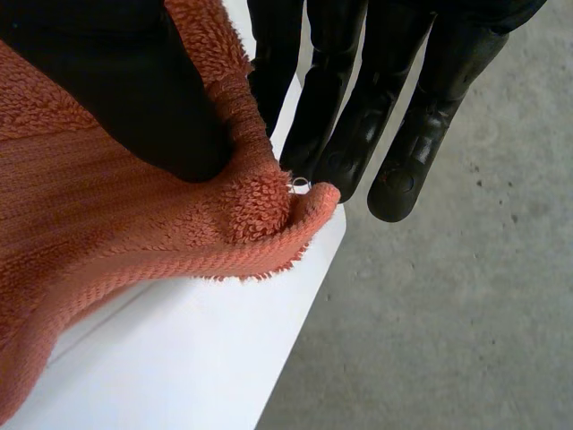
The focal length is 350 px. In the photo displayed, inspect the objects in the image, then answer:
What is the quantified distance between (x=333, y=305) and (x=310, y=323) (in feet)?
0.238

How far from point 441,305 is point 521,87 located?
0.362 meters

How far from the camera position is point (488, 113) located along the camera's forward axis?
0.492 m

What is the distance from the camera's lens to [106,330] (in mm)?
161

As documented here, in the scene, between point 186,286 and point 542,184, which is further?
point 542,184

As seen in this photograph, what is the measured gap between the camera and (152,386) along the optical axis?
0.176 meters

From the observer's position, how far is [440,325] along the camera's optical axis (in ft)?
2.055

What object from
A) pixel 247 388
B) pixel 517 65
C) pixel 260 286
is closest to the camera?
pixel 247 388

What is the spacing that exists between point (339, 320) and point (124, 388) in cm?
57.9

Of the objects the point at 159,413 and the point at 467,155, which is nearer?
the point at 159,413

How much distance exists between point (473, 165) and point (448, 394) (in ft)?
1.463

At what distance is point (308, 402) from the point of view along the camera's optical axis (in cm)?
80.3

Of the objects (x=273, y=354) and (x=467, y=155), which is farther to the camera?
(x=467, y=155)

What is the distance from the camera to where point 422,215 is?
57.1 cm

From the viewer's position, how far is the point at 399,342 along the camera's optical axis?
0.666 m

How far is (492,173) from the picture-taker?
516 millimetres

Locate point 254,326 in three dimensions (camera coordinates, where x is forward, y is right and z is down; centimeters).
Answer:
(26.3, -2.1, 8.5)

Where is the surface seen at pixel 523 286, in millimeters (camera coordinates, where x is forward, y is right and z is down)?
(555, 381, 118)

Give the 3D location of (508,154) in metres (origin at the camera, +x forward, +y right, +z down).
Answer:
(0.501, 0.322, -0.083)

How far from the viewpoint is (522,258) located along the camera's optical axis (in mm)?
541

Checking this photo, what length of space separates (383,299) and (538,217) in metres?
0.279

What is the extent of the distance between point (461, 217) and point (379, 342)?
0.293 meters

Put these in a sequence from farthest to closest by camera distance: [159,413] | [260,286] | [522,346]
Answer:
1. [522,346]
2. [260,286]
3. [159,413]
